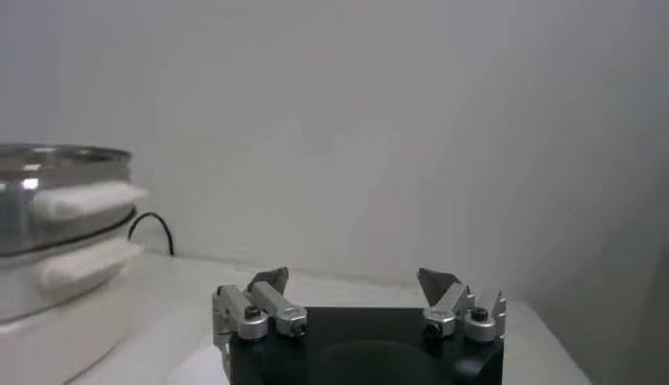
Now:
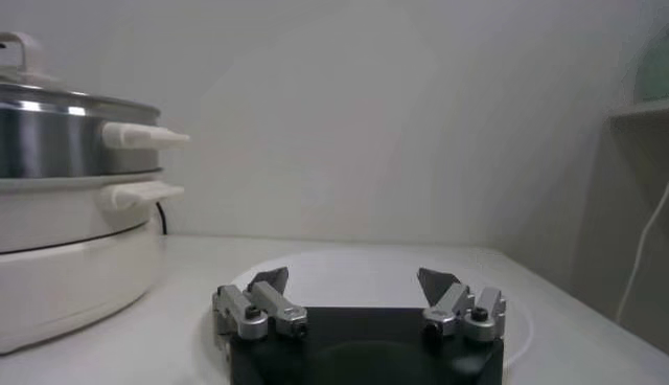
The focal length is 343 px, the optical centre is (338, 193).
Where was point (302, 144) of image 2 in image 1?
[309, 169]
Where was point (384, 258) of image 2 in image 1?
hidden
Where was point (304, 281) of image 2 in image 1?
hidden
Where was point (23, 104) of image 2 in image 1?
out of view
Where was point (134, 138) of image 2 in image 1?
[65, 211]
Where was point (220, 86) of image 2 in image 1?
[223, 104]
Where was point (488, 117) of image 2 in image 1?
[530, 143]
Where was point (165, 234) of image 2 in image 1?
[172, 255]
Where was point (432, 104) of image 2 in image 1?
[459, 126]
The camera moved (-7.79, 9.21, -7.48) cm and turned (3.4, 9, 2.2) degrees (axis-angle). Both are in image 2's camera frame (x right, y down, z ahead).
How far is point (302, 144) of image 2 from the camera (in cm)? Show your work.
Same point in image 1: (309, 169)
Lens distortion: small
Corrected for the turn = (309, 169) rotated by (-3.4, -9, -2.2) degrees = (253, 191)
Shift in x = 253 − 302 = -49 px
Pixels from centre = 253 − 338 = -85 px
Depth = (focal length × move right − pixels from centre × move ahead) ÷ shift = (343 × (-7.79) − (-85) × (-7.48)) ÷ (-49) = (-2671.97 − 635.8) ÷ (-49) = -3307.77 ÷ (-49) = 67.5 cm
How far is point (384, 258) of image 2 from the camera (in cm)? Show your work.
Same point in image 1: hidden, so can't triangulate
Depth by eye ≈ 53.9 cm
